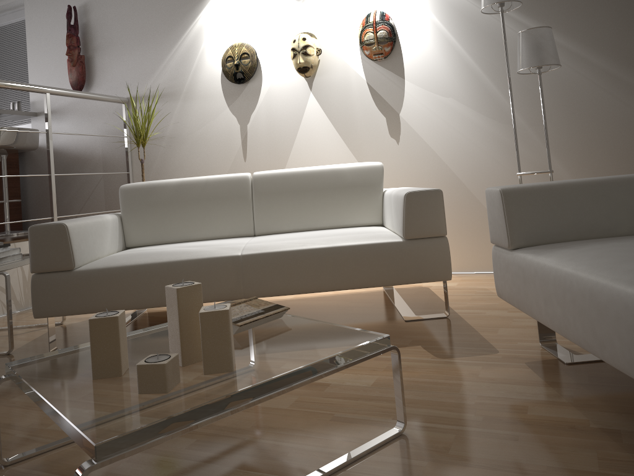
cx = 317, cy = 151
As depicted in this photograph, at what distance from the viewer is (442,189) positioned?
3455 mm

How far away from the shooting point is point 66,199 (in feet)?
15.8

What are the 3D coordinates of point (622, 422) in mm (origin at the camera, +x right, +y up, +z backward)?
(747, -662, -1325)

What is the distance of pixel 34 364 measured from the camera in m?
1.39

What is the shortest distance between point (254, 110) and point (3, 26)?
3.16 m

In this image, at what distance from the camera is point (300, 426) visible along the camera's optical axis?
146 centimetres

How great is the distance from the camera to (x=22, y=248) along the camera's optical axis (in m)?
3.53

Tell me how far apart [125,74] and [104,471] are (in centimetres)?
371

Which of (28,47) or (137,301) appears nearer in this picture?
(137,301)

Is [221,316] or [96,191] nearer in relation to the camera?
[221,316]

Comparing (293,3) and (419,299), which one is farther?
(293,3)

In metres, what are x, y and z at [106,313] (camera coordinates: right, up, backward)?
(-0.49, -0.38, -1.27)

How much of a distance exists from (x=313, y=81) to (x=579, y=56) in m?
1.70

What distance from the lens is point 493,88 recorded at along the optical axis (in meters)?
3.34

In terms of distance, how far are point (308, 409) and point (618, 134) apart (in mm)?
2429

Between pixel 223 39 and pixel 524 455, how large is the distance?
3.53 metres

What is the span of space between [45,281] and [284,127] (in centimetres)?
202

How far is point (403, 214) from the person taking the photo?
2305 millimetres

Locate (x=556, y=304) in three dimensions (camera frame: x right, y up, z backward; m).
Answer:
(0.63, -0.40, -1.42)

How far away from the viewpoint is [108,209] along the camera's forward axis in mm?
4621

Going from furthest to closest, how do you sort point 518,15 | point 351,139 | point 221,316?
point 351,139
point 518,15
point 221,316

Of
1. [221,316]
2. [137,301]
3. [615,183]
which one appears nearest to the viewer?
[221,316]

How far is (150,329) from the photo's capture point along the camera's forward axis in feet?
5.41
